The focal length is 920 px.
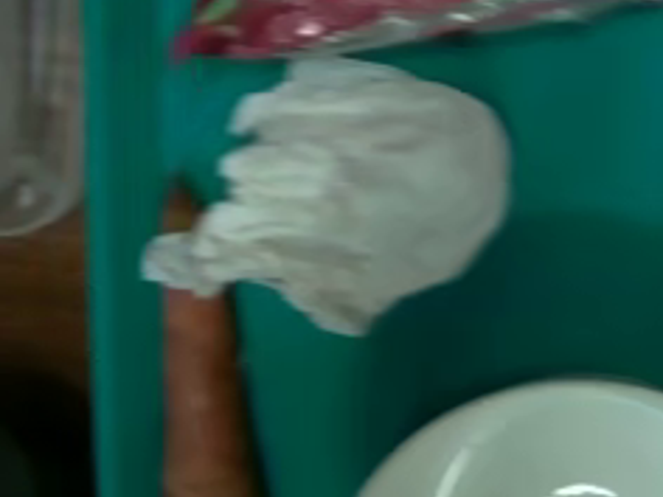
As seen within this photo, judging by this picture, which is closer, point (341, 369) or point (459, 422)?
point (459, 422)

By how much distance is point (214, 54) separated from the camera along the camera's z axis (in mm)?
241

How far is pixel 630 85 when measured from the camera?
223 mm

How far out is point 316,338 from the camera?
259mm

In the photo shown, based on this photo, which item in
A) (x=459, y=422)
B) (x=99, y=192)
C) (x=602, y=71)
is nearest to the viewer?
(x=459, y=422)

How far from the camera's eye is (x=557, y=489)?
0.222 meters

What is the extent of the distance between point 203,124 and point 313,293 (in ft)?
0.213

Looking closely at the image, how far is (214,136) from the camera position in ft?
0.851

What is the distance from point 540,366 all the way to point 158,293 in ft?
0.341

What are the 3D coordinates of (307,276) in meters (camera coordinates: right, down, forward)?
(-0.004, 0.007, 0.221)

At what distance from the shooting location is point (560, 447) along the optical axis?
0.714ft

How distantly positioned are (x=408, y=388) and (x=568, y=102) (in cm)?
8.9

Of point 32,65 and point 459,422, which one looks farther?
point 32,65

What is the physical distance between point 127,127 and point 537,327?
120 mm

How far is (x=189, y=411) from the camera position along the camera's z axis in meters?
0.252

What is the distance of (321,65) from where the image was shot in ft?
0.779

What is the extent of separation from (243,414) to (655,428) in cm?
11.4

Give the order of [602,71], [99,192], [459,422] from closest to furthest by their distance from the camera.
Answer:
[459,422], [602,71], [99,192]

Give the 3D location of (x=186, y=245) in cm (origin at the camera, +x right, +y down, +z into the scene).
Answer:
(-3.4, -0.1, 24.1)

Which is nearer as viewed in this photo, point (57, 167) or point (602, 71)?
point (602, 71)

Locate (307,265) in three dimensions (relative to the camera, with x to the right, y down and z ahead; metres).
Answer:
(-0.004, 0.004, 0.220)

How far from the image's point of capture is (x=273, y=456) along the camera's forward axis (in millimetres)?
268

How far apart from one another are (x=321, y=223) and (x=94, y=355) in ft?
0.275
